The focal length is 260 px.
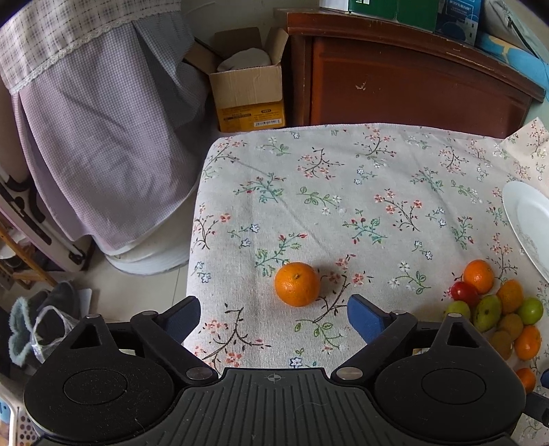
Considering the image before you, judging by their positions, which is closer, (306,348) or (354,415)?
(354,415)

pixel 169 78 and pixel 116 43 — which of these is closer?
pixel 116 43

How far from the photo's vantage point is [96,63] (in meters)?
0.235

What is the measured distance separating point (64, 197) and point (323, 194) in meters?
0.468

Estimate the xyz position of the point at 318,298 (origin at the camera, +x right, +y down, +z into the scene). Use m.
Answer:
(0.034, 0.048, 0.194)

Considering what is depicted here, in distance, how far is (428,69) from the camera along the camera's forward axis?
246mm

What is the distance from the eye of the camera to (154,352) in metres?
0.069

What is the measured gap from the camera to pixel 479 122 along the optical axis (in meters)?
0.306

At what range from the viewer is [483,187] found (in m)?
0.269

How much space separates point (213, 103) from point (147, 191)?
207 mm

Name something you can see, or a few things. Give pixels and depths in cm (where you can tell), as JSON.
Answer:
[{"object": "white plate", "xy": [528, 219]}, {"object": "desk", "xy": [343, 178], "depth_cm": 27.6}, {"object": "lone orange", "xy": [297, 284], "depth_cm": 17.5}]

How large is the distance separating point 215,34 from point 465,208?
2.236 feet

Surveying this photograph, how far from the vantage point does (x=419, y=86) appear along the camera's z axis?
27.2cm

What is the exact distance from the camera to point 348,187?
0.267 metres

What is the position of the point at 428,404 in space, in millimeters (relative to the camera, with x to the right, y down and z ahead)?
(36, 40, 43)

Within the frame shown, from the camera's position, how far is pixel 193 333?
0.586 ft

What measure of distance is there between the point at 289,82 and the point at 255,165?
0.751 ft

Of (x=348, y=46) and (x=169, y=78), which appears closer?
(x=348, y=46)
